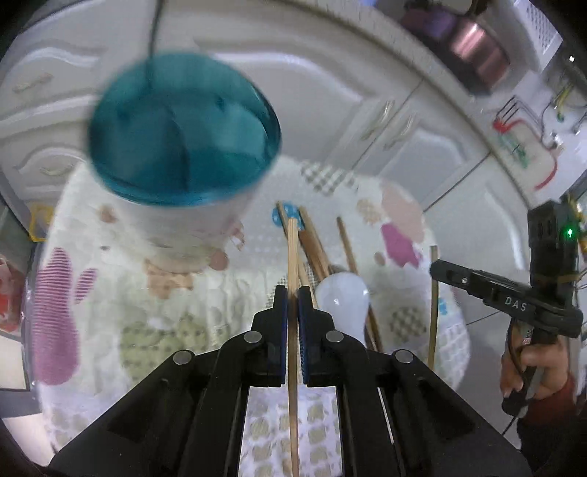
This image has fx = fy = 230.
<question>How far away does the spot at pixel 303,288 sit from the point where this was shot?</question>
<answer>It's roughly 11.7 centimeters from the lens.</answer>
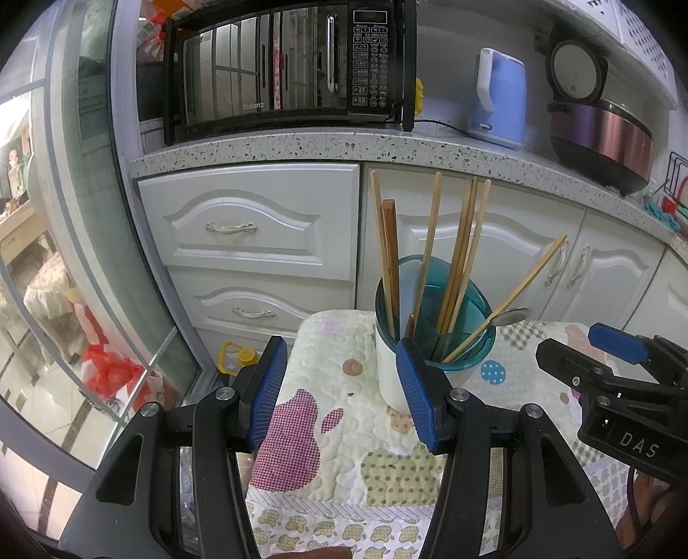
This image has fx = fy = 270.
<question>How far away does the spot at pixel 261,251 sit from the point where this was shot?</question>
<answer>It's roughly 47.1 centimeters from the lens.</answer>
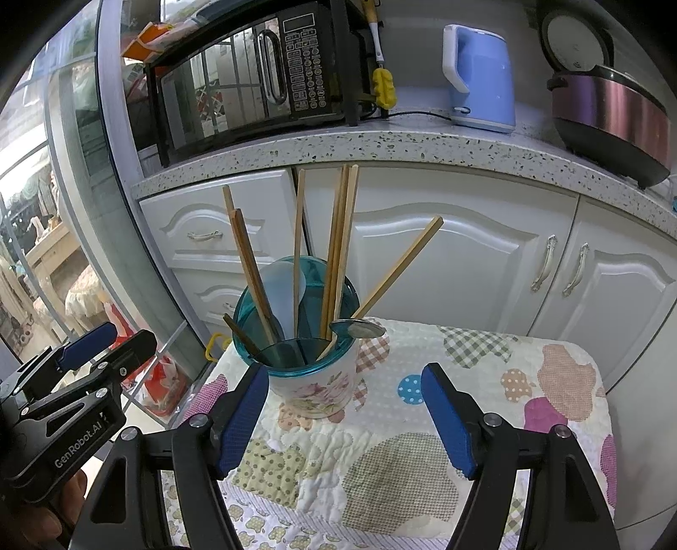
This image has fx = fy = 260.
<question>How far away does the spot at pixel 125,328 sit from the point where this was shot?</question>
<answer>It's roughly 74.1 centimeters from the lens.</answer>
